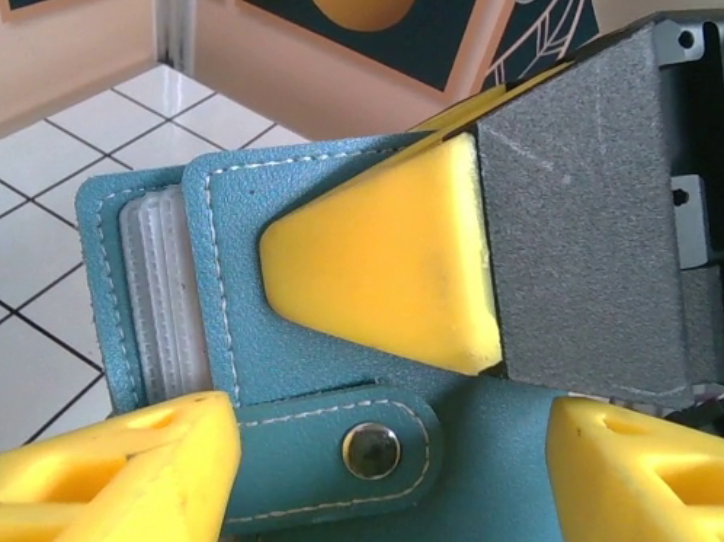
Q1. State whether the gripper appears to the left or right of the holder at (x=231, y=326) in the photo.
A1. right

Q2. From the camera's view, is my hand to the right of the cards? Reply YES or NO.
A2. YES

